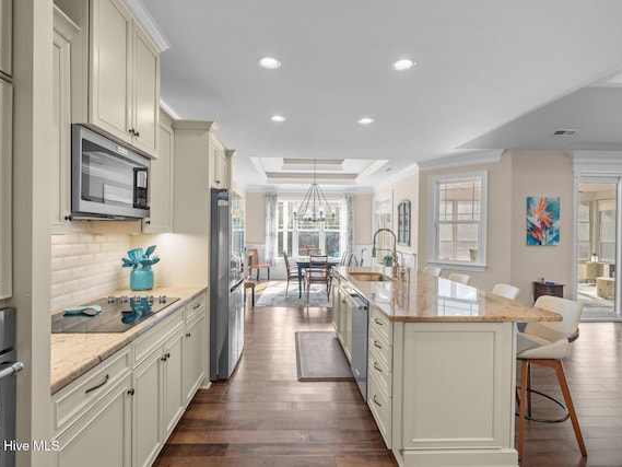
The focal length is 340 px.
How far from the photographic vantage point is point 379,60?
2395 mm

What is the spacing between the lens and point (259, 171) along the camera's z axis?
702 centimetres

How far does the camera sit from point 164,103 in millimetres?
3255

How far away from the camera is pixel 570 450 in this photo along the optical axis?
6.94 feet

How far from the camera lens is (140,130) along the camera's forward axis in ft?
6.51

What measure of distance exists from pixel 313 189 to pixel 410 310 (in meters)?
7.17

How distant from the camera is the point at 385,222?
27.8 feet

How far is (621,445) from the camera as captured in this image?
2.17 metres

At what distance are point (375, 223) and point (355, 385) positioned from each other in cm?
667

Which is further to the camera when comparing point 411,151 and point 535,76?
point 411,151

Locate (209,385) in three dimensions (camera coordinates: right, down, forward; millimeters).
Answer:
(-876, 1311, 2889)

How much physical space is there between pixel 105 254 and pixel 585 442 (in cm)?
354

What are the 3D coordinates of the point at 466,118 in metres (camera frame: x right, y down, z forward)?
(1.65, -1.22, 3.56)

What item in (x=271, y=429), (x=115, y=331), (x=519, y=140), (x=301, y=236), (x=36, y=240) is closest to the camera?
(x=36, y=240)

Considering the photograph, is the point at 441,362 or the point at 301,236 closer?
the point at 441,362

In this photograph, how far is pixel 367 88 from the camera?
2852 millimetres

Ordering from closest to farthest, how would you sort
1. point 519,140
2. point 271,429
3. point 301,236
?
point 271,429 → point 519,140 → point 301,236

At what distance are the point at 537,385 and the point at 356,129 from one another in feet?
10.3

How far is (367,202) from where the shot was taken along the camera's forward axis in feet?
31.0

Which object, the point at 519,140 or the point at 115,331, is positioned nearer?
the point at 115,331

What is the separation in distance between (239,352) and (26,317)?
276 cm

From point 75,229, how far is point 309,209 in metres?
7.68

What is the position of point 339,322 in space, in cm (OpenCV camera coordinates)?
(33, 103, 390)
